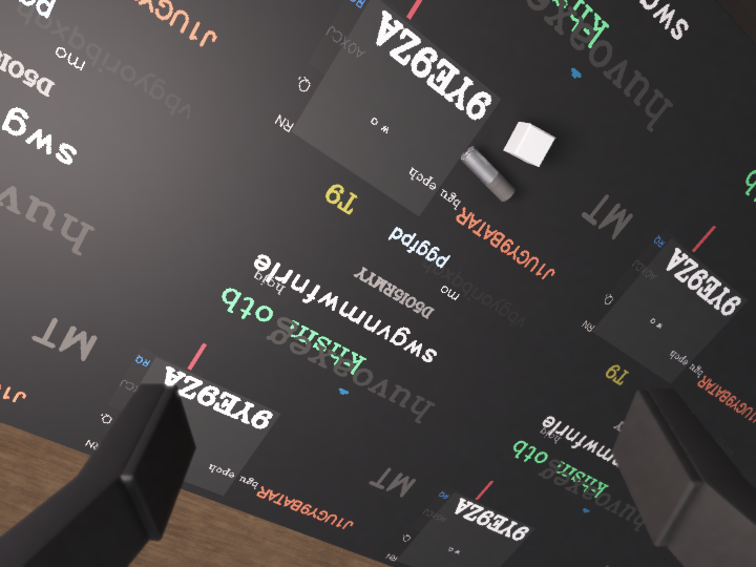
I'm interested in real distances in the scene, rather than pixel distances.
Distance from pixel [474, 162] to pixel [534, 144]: 4.6 centimetres
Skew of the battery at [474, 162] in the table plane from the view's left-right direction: 43 degrees
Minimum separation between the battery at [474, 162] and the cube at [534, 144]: 1.5 centimetres
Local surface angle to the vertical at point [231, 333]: 90 degrees
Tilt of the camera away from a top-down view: 23 degrees
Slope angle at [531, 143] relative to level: 0 degrees
